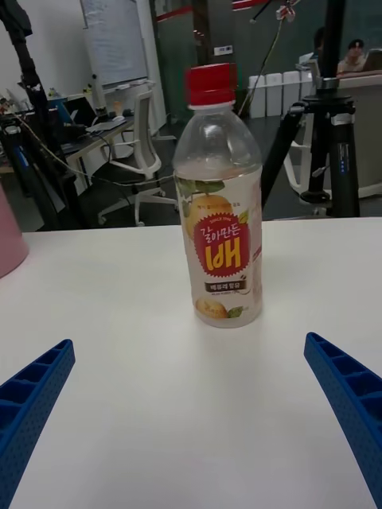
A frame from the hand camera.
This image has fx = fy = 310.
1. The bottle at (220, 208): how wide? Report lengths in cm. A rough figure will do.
6 cm
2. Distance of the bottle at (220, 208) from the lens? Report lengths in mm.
228 mm
